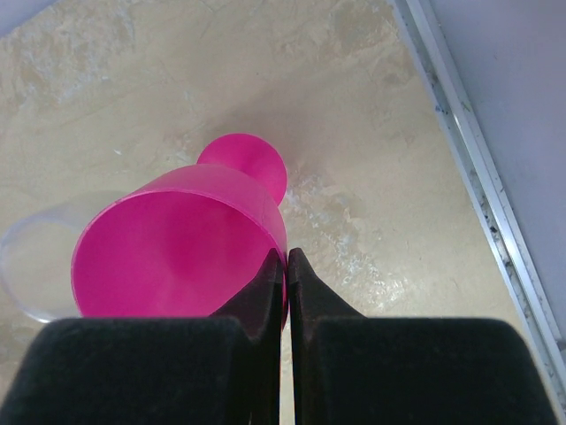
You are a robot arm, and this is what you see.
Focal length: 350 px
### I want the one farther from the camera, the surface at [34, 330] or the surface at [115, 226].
surface at [34, 330]

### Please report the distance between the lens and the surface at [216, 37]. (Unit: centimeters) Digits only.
31.4

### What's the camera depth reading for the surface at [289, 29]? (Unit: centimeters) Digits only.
30.9

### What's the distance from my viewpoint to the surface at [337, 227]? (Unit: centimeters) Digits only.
34.2

